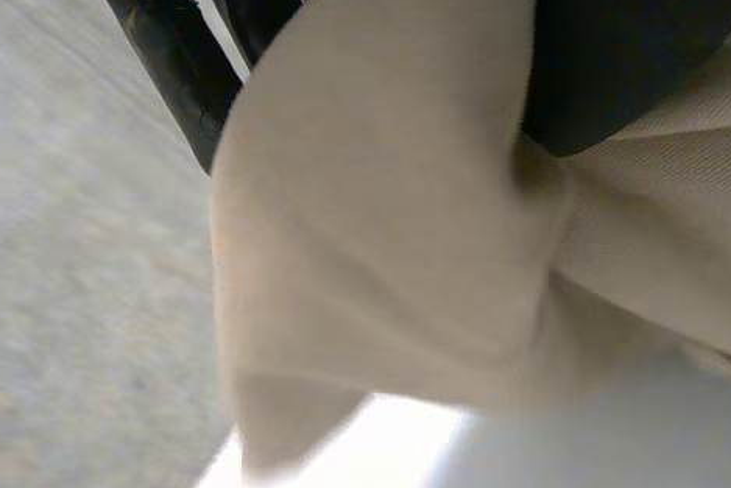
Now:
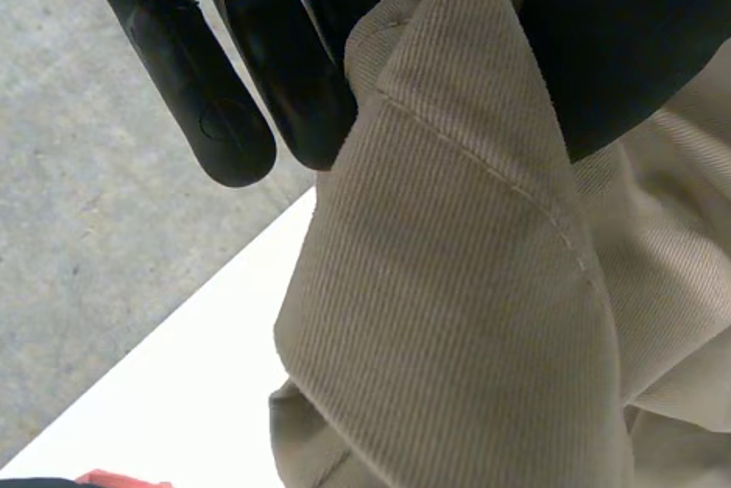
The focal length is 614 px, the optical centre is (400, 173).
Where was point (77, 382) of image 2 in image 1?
out of view
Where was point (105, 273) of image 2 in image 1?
[169, 380]
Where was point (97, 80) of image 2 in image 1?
[117, 177]
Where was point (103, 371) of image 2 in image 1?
[190, 487]
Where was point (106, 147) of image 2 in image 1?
[142, 245]
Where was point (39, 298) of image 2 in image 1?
[106, 423]
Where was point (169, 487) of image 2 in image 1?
out of view
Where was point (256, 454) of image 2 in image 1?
out of view
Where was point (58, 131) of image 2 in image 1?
[88, 241]
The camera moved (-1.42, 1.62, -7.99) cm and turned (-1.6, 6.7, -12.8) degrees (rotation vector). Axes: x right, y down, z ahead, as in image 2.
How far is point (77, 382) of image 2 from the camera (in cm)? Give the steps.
Same point in image 1: out of view, so can't triangulate
Depth by eye: about 60.9 cm
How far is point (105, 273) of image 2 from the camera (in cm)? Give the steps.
Same point in image 1: (169, 380)
Lens distortion: small
Without the rotation = (169, 380) rotated by (1.6, -6.7, 12.8) degrees = (44, 305)
Parallax in x = 44 - 105 = -61 px
Pixels from centre = 44 - 400 = -356 px
Depth = (focal length * move right - pixels from centre * move ahead) / parallax = (614 * (-1.42) - (-356) * (-7.99)) / (-61) = (-871.88 - 2844.44) / (-61) = -3716.32 / (-61) = 60.9 cm
